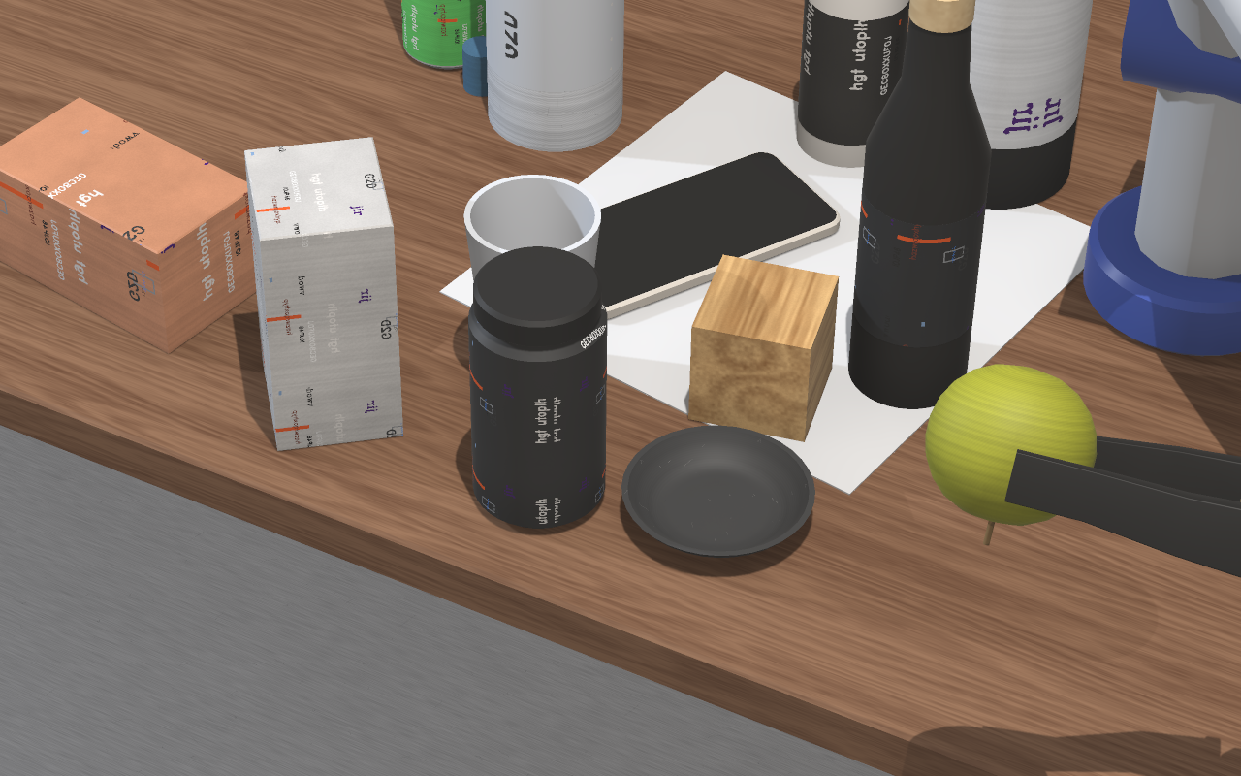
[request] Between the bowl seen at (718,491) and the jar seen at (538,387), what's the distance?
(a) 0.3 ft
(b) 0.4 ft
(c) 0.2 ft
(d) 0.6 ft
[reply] (b)
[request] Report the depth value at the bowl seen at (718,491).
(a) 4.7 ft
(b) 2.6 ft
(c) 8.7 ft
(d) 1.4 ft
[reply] (a)
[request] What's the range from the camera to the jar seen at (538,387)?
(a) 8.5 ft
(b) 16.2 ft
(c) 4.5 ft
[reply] (c)
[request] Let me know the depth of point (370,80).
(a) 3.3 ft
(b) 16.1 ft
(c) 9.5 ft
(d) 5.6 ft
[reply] (d)
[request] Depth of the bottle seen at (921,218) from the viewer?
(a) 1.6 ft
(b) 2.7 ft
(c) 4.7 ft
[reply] (c)
